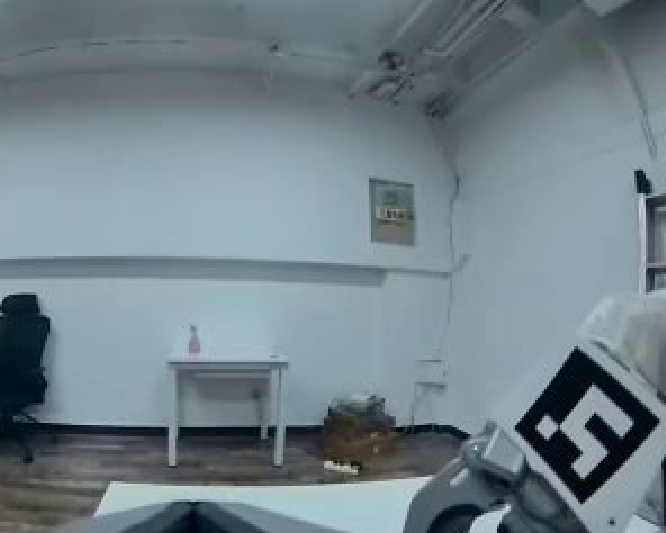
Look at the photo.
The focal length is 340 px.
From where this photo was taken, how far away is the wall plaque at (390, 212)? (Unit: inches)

About 112.3in

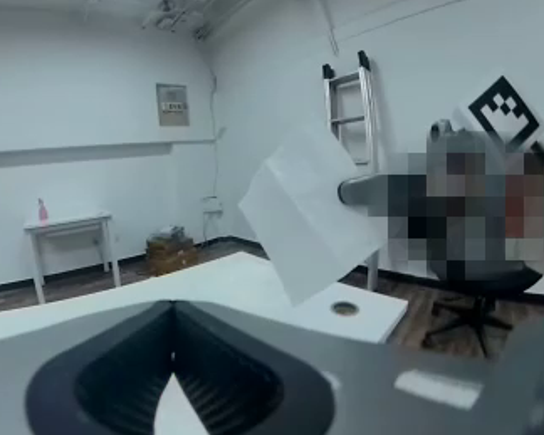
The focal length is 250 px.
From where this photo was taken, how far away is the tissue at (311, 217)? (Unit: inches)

About 10.2in

